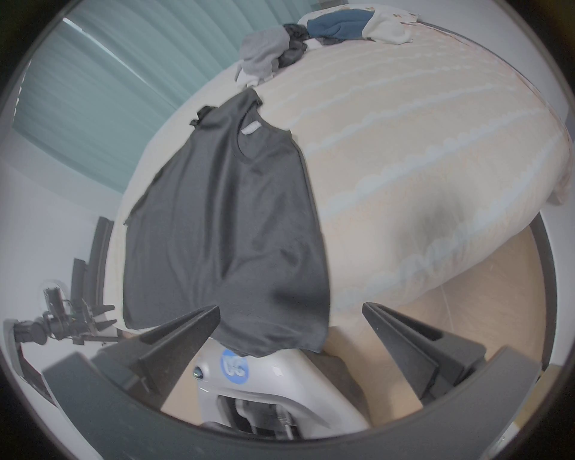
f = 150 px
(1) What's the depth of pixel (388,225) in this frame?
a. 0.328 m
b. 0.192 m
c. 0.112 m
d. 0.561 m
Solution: c
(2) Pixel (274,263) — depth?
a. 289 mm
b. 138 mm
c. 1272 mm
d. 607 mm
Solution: b
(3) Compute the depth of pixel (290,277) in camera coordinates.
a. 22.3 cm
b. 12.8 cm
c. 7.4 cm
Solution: b
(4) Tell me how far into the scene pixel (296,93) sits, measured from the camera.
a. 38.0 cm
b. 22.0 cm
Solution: b
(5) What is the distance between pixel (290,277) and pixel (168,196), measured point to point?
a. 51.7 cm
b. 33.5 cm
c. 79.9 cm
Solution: b
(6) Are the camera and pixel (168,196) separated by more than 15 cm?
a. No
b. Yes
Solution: b
